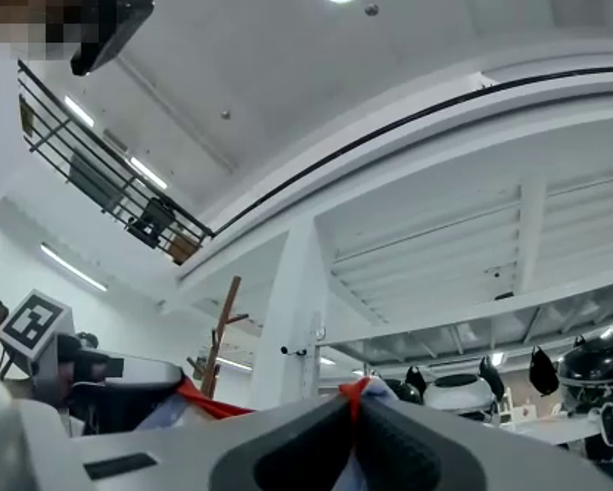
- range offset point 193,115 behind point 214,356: 366 cm
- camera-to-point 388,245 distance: 190 cm
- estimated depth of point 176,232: 349 cm
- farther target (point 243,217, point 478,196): point 243,217
